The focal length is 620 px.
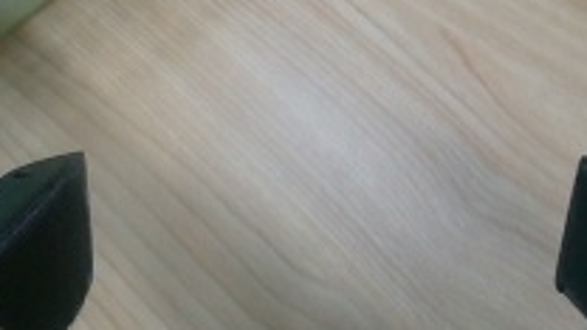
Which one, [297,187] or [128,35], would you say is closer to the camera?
[297,187]

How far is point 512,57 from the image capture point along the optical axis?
214 millimetres

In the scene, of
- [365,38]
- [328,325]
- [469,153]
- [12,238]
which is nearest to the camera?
[12,238]

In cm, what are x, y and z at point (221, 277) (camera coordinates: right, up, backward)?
(-2.2, -3.4, -18.4)

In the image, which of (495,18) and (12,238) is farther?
(495,18)

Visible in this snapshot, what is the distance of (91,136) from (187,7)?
0.06 m

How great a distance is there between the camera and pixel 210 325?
0.585 feet

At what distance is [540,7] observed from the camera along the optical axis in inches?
8.77

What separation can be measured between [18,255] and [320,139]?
0.14m

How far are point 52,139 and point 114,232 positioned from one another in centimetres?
4.3

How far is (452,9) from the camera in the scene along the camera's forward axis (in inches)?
8.82

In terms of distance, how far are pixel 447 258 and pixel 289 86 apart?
78 millimetres

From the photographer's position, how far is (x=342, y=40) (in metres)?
0.22

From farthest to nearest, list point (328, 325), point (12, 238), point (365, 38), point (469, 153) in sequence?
point (365, 38) → point (469, 153) → point (328, 325) → point (12, 238)

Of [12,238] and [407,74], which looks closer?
[12,238]

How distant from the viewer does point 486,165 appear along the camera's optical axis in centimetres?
19.7

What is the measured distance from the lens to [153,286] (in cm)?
18.4

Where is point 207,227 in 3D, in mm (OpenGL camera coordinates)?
(-27, -19, -191)

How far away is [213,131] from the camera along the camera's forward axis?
0.675 feet

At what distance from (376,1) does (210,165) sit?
0.09 meters

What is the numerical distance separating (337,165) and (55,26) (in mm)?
120

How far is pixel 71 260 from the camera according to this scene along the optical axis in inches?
3.33

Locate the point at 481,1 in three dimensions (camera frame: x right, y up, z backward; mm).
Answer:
(68, 59, -225)
